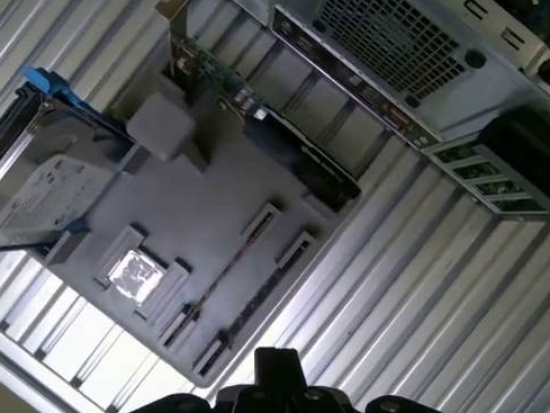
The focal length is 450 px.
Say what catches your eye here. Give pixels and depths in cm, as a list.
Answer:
- worktop [425,276]: 38.6 cm
- ram [223,276]: 36.6 cm
- cpu chip [135,274]: 35.1 cm
- grey holder [207,203]: 36.6 cm

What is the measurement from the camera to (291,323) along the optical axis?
1.238 feet

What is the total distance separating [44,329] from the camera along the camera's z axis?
0.363 m

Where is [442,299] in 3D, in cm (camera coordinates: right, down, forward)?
(14.3, 8.0, 38.7)

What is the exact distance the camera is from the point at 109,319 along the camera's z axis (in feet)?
1.203

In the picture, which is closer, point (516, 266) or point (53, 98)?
point (53, 98)

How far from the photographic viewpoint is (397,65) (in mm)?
284

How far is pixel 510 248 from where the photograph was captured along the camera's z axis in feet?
1.284

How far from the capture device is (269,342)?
375 mm

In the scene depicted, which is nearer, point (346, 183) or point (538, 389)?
point (346, 183)

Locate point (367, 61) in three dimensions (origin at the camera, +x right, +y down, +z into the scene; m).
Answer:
(0.062, -0.098, 0.307)

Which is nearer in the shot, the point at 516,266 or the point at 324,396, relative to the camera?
the point at 324,396

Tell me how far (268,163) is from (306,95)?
6.7 cm

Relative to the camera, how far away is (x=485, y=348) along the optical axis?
390mm

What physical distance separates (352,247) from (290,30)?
0.593ft

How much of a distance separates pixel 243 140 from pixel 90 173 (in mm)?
124

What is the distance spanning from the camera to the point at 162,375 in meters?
0.369

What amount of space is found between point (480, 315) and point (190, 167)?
0.278 m
